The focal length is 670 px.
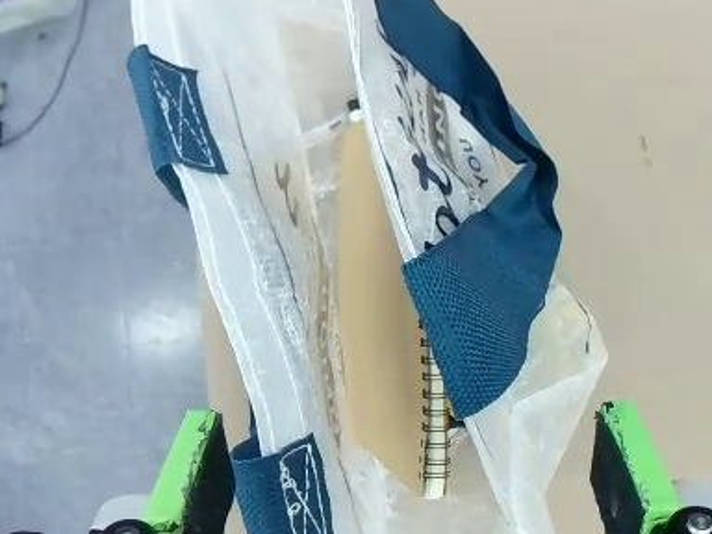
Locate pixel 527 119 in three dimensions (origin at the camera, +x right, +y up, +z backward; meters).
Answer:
(0.114, 0.100, -0.435)

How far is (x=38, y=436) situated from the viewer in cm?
156.8

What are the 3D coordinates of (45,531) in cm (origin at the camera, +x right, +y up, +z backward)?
(-84.3, -69.6, -157.1)

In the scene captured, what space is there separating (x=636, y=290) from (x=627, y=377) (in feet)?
0.195

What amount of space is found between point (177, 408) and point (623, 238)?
1.261 meters

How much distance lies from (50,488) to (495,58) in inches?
63.18

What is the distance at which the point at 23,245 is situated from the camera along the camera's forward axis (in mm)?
1571

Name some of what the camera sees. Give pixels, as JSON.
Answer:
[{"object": "navy handles", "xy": [479, 243]}, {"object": "spiral-bound brown notebook", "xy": [390, 343]}]

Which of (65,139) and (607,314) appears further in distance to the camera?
(65,139)

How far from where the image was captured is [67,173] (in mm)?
1543

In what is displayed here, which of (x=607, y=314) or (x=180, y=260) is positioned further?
(x=180, y=260)

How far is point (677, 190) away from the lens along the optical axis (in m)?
0.416

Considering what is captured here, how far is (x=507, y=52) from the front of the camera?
43.8 cm

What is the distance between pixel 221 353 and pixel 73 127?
1.285m

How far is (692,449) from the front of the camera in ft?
1.349

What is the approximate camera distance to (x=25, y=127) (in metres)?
1.569

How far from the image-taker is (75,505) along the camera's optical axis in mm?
1549
